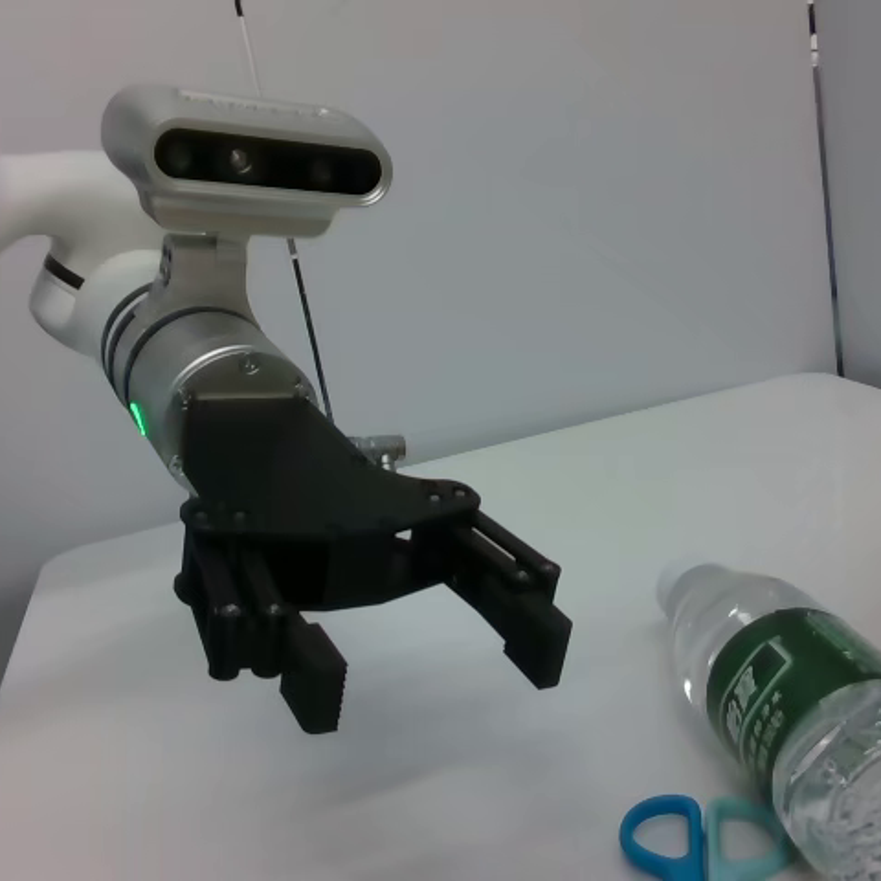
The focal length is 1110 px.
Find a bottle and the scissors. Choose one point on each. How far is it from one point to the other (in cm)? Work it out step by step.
Bottle: pixel (876, 779), depth ≈ 30.6 cm
Scissors: pixel (705, 852), depth ≈ 35.3 cm
Difference across the image ≈ 5.2 cm
Depth difference = 35.3 - 30.6 = 4.7 cm
Distance = sqrt(difference across the image^2 + depth difference^2) = sqrt(5.2^2 + 4.7^2) = 7.0 cm
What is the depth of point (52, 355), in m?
0.775
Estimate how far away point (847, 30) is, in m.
0.780
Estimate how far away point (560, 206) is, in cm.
81.5
